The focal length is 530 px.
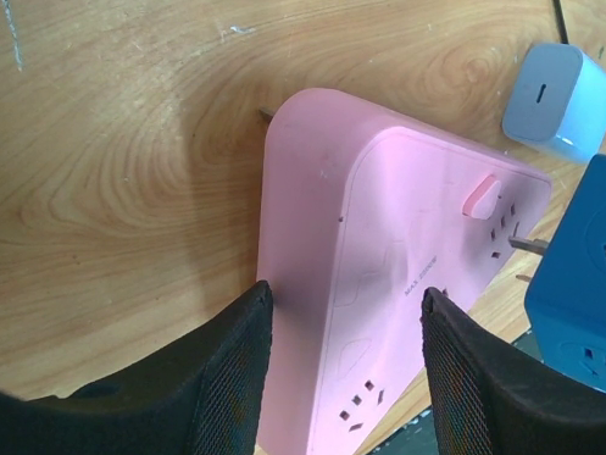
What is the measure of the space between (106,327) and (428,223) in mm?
97

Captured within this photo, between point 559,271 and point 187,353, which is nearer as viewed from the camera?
point 187,353

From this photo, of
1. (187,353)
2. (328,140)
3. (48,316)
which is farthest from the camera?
(48,316)

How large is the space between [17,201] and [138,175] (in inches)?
1.13

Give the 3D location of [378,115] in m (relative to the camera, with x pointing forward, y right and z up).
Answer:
(0.124, 0.018, 0.027)

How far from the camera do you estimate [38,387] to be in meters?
0.149

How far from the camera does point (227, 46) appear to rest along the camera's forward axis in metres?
0.146

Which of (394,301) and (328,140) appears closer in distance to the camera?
(328,140)

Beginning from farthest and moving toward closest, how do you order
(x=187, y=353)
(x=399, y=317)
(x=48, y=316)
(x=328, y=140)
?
(x=399, y=317) → (x=48, y=316) → (x=328, y=140) → (x=187, y=353)

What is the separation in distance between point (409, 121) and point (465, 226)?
5.5 cm

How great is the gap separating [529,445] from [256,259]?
0.413 ft

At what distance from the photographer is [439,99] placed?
0.198 m

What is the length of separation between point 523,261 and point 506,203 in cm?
10.5

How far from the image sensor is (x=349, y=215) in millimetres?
124

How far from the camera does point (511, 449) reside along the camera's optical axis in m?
0.063

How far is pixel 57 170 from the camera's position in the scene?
13.3 cm

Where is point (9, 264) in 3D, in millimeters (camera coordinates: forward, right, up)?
(134, -71, -9)

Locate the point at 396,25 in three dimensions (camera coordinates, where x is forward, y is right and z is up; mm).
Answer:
(175, 32, 68)

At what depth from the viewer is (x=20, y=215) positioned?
0.131m

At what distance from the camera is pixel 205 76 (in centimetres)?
14.5

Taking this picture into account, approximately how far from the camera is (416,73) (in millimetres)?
188

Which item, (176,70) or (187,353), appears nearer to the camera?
(187,353)
